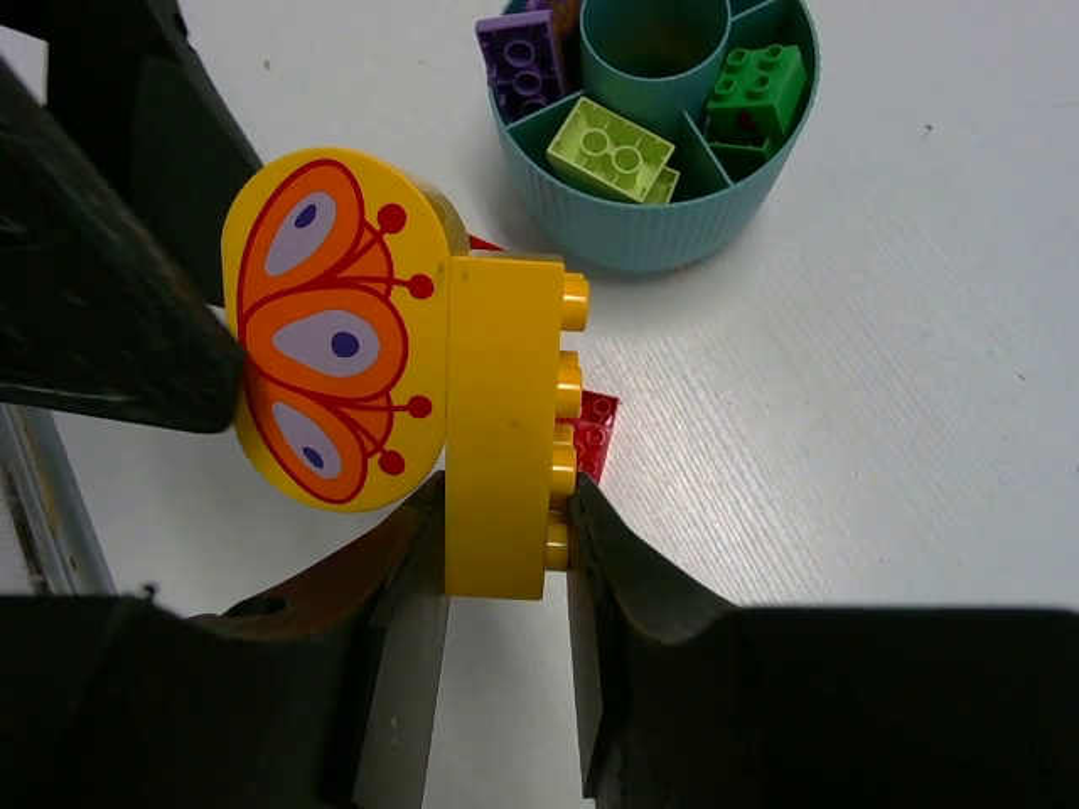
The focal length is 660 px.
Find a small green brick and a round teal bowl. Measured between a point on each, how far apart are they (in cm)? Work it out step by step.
Small green brick: pixel (759, 88), depth ≈ 27.6 cm
Round teal bowl: pixel (624, 236), depth ≈ 30.9 cm
Offset in the image plane ≈ 7.6 cm
Depth offset = 30.9 − 27.6 = 3.3 cm
Total distance = √(offset in the image plane² + depth offset²) = √(7.6² + 3.3²) = 8.3 cm
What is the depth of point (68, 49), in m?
0.15
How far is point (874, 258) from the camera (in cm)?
36.7
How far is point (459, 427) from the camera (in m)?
0.12
